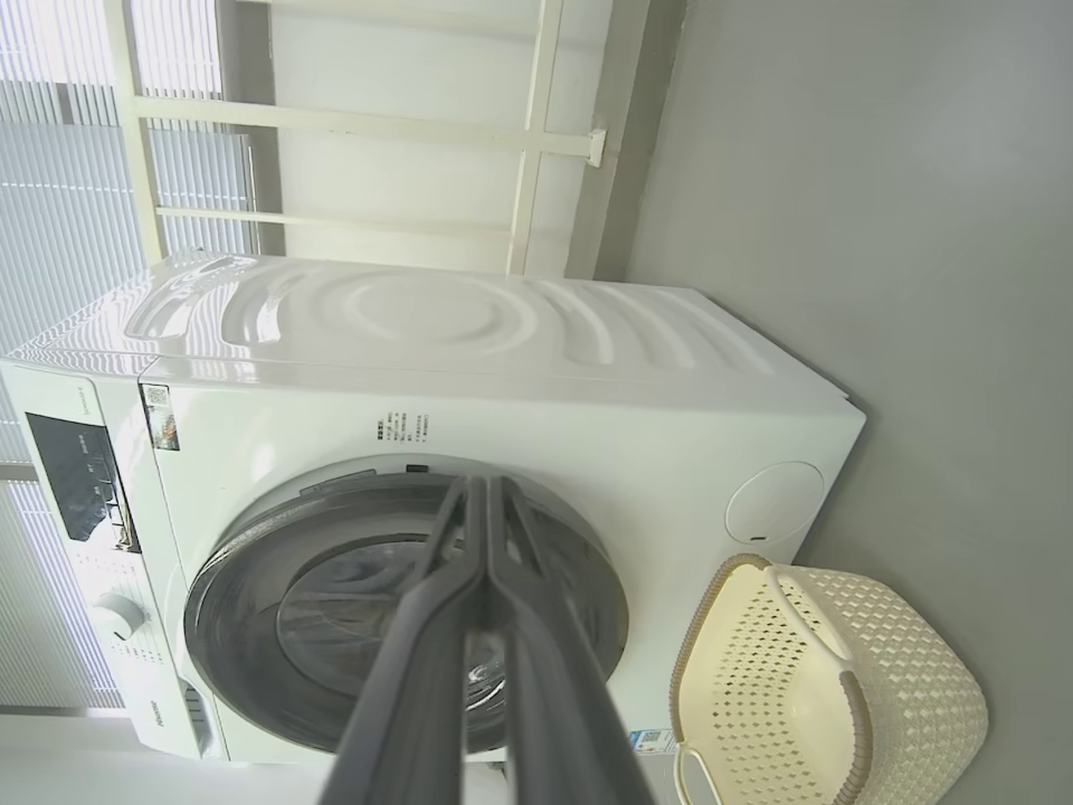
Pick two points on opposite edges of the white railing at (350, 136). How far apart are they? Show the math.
Real span ~ 94.4 cm
Endpoints: (123, 136), (605, 136)
Span in the image = 605 - 123 = 482 px
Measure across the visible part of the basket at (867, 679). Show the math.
Real span ~ 28.2 cm
Endpoints: (672, 679), (975, 679)
Span in the image = 975 - 672 = 303 px
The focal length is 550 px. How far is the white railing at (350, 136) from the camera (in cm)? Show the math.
Distance from the camera = focal length * real span / span in the image = 550 * 94.4 / 482 = 107.7 cm
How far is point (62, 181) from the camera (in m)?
1.286
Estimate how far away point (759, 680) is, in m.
0.624
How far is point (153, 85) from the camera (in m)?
1.109
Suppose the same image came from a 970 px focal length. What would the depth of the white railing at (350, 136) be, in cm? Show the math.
Distance from the camera = focal length * real span / span in the image = 970 * 94.4 / 482 = 190.0 cm
